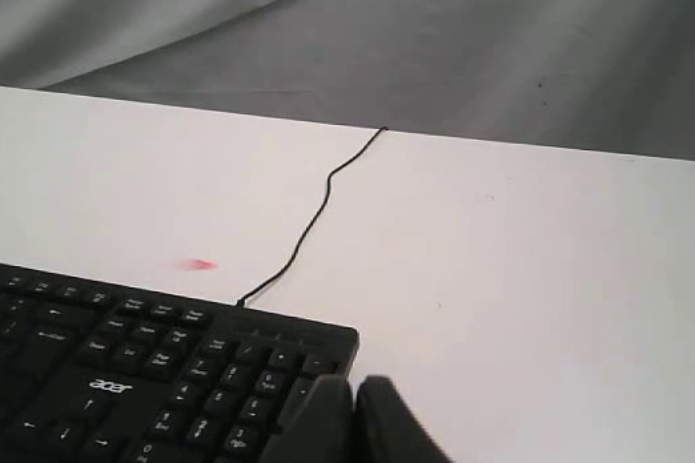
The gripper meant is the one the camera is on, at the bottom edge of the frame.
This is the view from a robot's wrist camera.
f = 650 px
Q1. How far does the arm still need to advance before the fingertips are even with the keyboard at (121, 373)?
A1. 20.4 centimeters more.

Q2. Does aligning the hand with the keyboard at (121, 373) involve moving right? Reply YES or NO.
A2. NO

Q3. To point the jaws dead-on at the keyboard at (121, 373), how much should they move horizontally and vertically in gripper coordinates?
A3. Move the gripper 11.6 centimeters to the left and 9.5 centimeters down.

